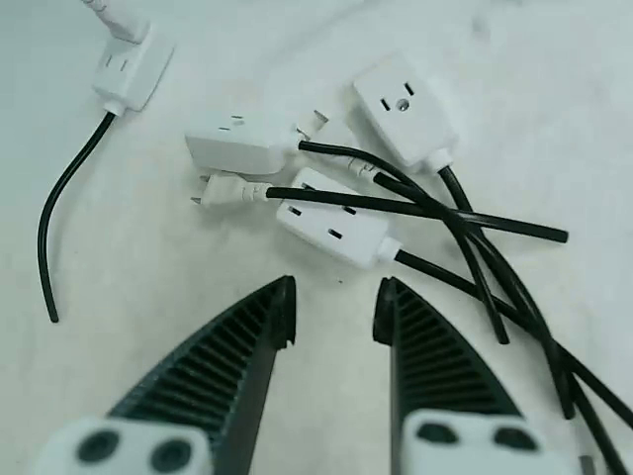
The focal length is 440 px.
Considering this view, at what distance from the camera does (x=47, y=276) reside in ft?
0.811

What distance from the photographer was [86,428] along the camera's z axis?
7.4cm

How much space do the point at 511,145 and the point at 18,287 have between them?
10.69 inches

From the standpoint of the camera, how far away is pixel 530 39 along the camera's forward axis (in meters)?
0.200

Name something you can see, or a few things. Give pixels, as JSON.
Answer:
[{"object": "black cords", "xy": [469, 250]}]

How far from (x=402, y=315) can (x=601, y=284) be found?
3.99 inches

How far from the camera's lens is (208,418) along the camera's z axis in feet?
0.272

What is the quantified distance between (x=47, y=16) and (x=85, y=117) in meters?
0.093

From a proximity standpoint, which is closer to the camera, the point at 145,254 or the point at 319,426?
the point at 319,426

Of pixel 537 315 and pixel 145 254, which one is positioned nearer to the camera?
pixel 537 315

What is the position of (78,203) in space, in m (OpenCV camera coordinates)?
(-0.141, -0.020, 0.256)

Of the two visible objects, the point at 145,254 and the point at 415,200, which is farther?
the point at 145,254

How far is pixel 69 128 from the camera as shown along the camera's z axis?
270mm

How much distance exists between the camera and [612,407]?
0.158 m

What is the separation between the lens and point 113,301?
0.769ft

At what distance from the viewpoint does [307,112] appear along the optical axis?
0.226 metres

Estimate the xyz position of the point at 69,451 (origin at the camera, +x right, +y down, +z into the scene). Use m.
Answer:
(-0.040, 0.034, 0.070)

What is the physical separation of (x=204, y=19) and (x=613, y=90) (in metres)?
0.214
